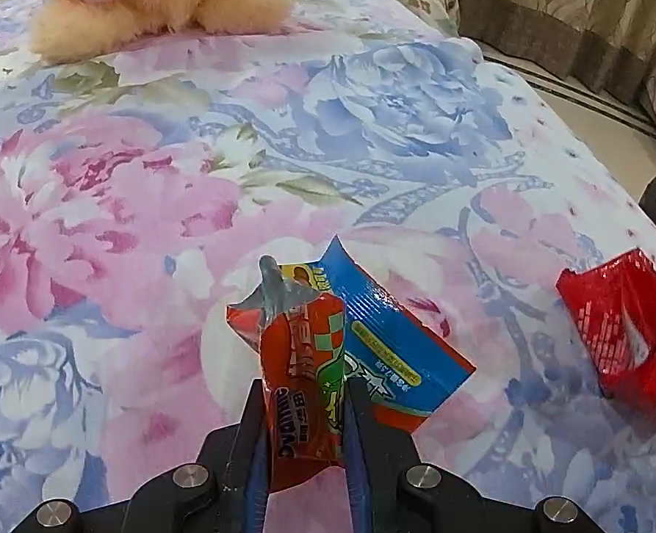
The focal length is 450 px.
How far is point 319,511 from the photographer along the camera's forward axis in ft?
0.40

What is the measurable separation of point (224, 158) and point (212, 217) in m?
0.04

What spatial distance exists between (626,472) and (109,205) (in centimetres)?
24.8

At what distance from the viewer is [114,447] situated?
4.84 inches

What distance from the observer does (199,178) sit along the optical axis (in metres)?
0.20

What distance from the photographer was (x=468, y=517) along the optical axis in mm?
65

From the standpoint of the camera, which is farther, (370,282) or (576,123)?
(576,123)

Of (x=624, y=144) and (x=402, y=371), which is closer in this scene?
(x=402, y=371)

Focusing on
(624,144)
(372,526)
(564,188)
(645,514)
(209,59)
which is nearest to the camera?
(372,526)

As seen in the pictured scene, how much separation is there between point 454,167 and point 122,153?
0.575 ft

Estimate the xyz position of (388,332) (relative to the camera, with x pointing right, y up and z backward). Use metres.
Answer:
(0.017, -0.019, -0.127)

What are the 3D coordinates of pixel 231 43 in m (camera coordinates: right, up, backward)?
(-0.065, 0.156, -0.286)

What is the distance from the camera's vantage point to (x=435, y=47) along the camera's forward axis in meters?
0.31

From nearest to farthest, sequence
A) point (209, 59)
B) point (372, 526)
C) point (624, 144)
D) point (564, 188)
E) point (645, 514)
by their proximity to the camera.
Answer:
point (372, 526)
point (645, 514)
point (564, 188)
point (209, 59)
point (624, 144)

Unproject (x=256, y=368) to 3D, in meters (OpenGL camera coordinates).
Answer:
(-0.024, -0.035, -0.150)

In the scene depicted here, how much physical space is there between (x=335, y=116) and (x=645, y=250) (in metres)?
0.20

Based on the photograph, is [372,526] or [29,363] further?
[29,363]

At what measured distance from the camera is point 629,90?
5.277 ft

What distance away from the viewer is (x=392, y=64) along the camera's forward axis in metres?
0.29

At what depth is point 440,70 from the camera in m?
0.30

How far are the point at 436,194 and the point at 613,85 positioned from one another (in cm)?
203.6

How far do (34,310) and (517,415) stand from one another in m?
0.19

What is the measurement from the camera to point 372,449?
8.7 centimetres
